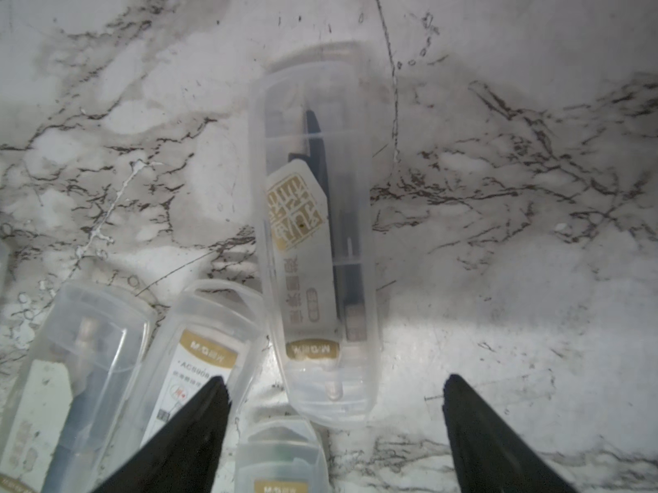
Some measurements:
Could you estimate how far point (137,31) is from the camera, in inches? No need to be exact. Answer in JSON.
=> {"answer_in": 4}
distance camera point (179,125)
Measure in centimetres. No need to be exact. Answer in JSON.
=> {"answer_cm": 12}
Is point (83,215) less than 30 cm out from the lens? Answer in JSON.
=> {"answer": true}
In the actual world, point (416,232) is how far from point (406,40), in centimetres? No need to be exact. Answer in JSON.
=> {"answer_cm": 7}
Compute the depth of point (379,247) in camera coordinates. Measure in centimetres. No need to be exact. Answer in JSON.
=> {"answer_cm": 12}
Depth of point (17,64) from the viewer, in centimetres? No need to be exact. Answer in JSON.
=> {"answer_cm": 12}
